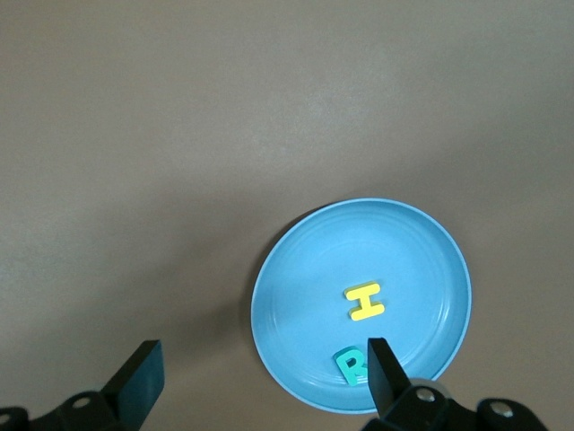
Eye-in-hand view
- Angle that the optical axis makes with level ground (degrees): 81°
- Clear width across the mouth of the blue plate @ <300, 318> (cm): 18.9 centimeters
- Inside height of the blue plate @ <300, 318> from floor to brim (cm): 1.9 centimeters
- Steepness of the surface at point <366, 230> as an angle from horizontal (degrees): 13°
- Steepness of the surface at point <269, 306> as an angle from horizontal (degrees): 28°
